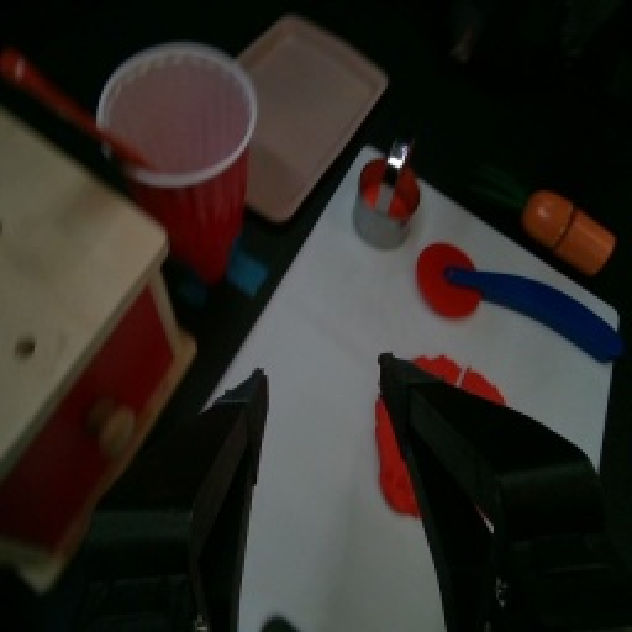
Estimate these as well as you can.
How much more depth does the pink tray seen at (309, 99) have than the spot at (253, 346)?

around 0.096 m

How much more depth does the spot at (349, 467) have than the spot at (156, 260)?

around 0.059 m

How much more depth does the small metal cup seen at (383, 198) have than the spot at (287, 541)?

around 0.049 m

How much more depth does the spot at (509, 161) have than the spot at (349, 388)?

around 0.095 m

